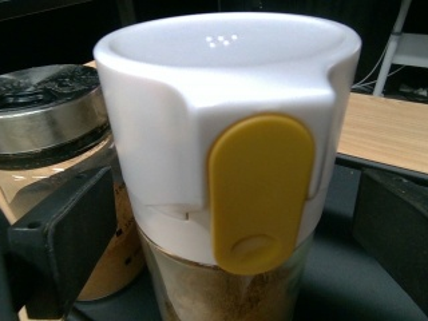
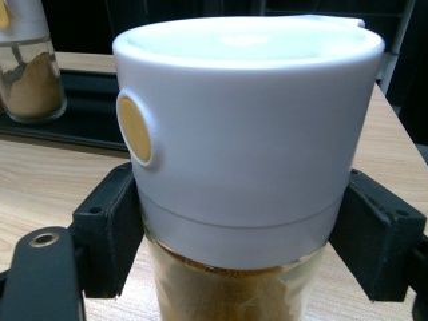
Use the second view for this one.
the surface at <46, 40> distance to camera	0.8 feet
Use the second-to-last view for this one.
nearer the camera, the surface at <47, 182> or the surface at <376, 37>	The surface at <47, 182>
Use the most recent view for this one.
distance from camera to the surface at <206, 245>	0.2 feet
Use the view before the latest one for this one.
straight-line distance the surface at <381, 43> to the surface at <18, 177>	5.6 feet
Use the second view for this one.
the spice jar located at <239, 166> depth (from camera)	0.2 feet
